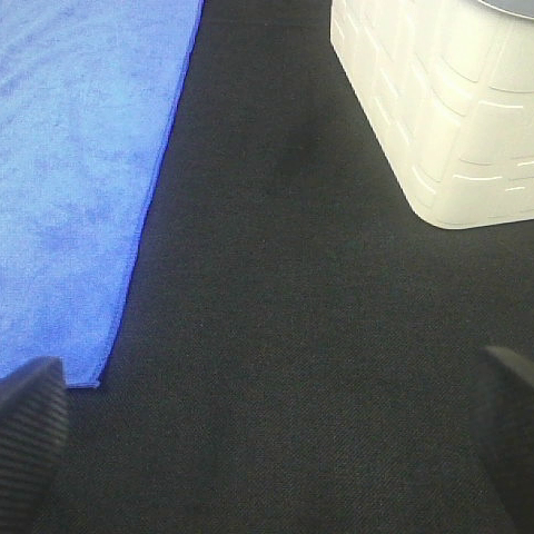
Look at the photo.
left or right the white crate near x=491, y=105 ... right
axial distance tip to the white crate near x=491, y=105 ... 0.24 meters
